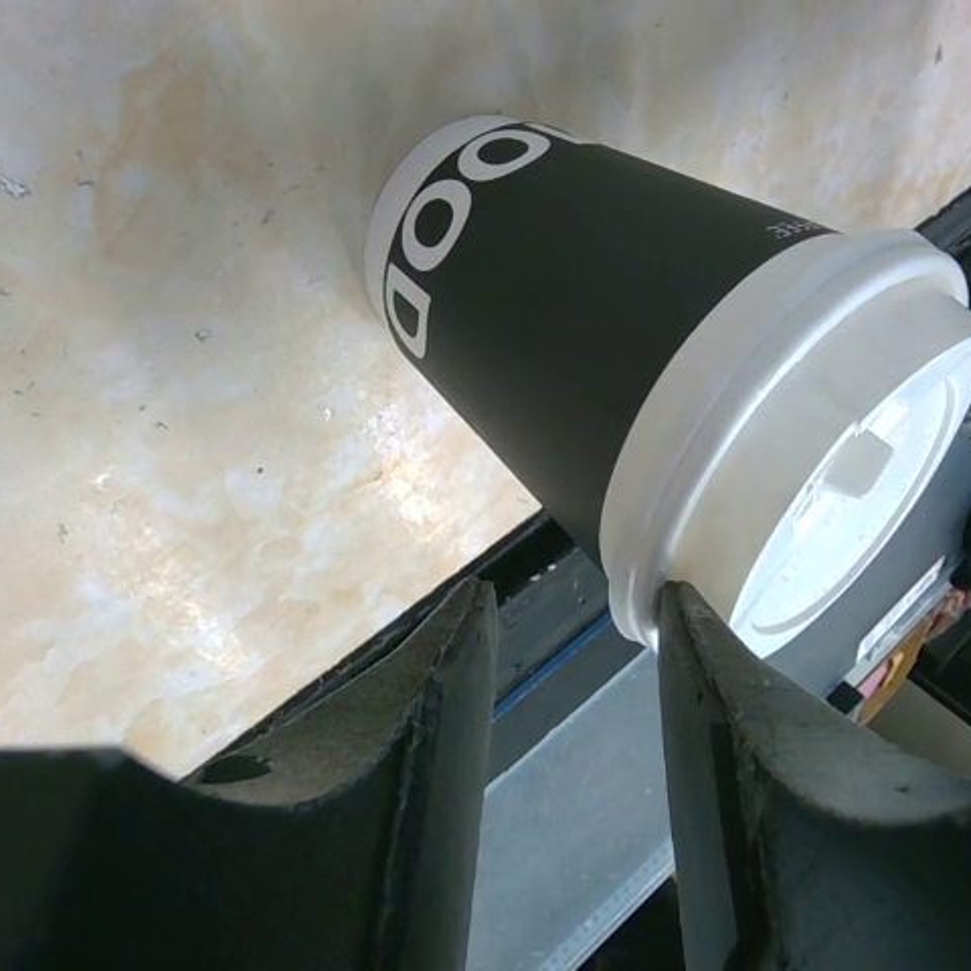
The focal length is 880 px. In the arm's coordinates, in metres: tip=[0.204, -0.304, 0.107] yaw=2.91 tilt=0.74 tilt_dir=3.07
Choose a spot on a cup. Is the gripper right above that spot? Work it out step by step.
Cup: pixel (591, 304)
Where the gripper would land: (290, 349)
Gap right in the picture ≈ 0.026 m
Gap up in the picture ≈ 0.036 m
Picture right, in the arm's axes = (cos(yaw), sin(yaw)) = (cos(2.91), sin(2.91)) = (-0.973, 0.230)
Picture up, in the arm's axes = (-sin(yaw), cos(yaw)) = (-0.230, -0.973)
Move = gap right * picture right + gap up * picture up = 0.026 * (-0.973, 0.230) + 0.036 * (-0.230, -0.973) = (-0.034, -0.029) m
Goal = tip + move = (0.204, -0.304) + (-0.034, -0.029) = (0.170, -0.333) m
Distance to move = sqrt((-0.034)^2 + (-0.029)^2) = 0.045 m
Lined up (within 0.02 m)? 0.045 >= 0.02, so no
